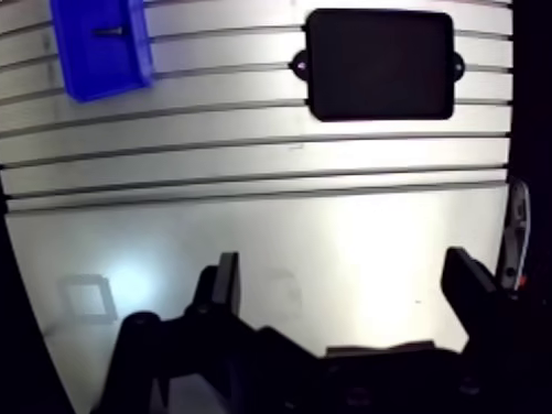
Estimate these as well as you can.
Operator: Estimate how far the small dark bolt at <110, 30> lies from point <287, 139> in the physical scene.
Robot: Around 28.3 cm.
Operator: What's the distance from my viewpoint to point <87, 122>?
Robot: Around 54.5 cm.
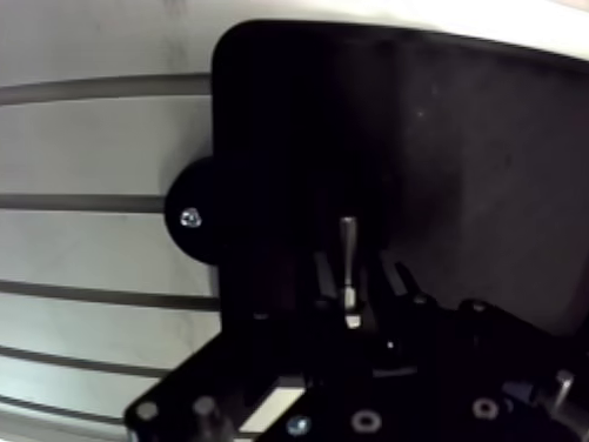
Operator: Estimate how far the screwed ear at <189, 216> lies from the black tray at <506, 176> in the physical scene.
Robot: Around 13.0 cm.
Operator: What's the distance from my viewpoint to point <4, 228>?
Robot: Around 18.5 cm.
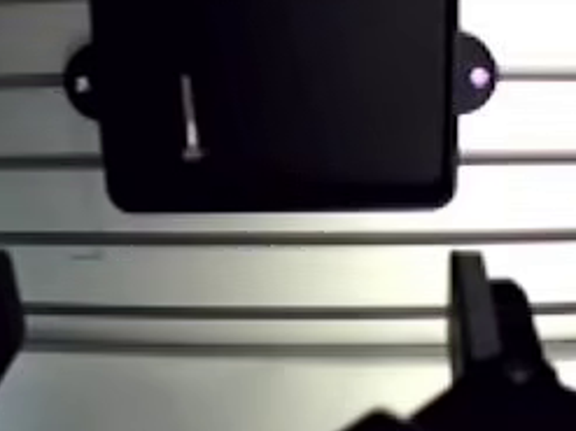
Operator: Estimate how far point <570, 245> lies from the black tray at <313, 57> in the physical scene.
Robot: Around 19.0 cm.
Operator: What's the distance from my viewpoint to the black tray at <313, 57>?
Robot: Around 48.4 cm.
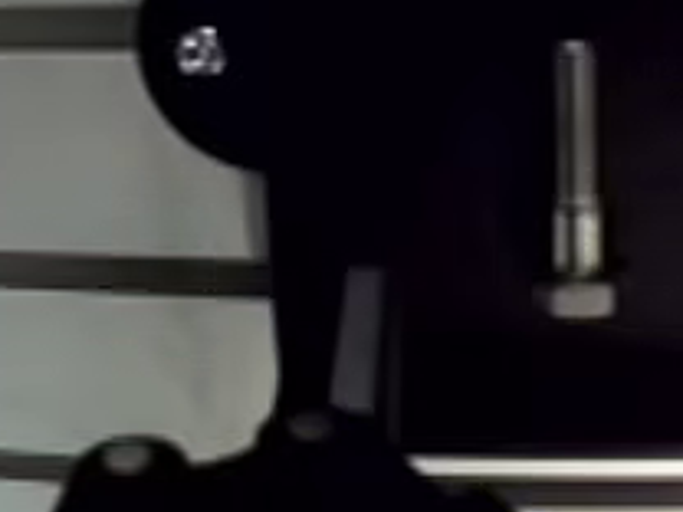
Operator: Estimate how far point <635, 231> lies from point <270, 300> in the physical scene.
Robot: Around 7.0 cm.
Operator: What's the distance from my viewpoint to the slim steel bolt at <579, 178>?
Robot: Around 20.5 cm.
